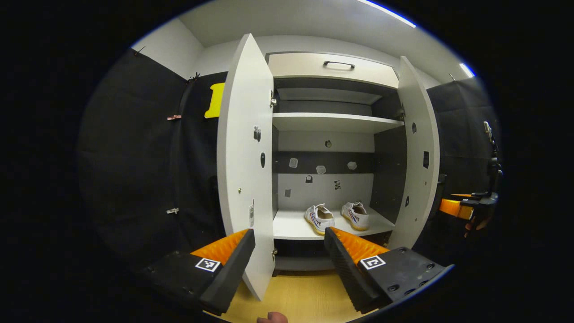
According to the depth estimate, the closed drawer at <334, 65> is 0.370 meters from the camera.
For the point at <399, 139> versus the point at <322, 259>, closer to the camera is the point at <399, 139>.
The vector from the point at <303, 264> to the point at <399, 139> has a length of 0.668 meters.
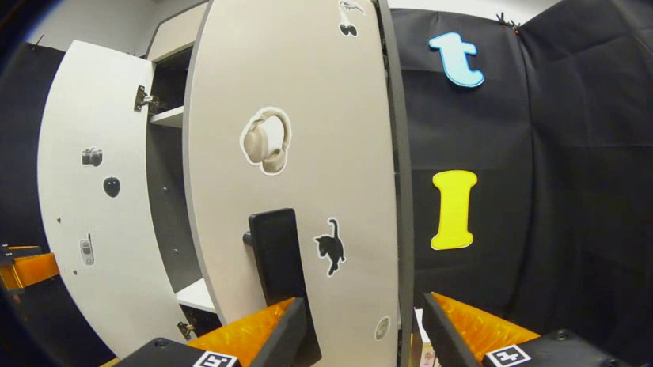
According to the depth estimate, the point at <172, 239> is 0.507 meters from the camera.
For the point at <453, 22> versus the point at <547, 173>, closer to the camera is the point at <547, 173>.
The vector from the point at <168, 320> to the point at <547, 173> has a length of 1.299 meters.
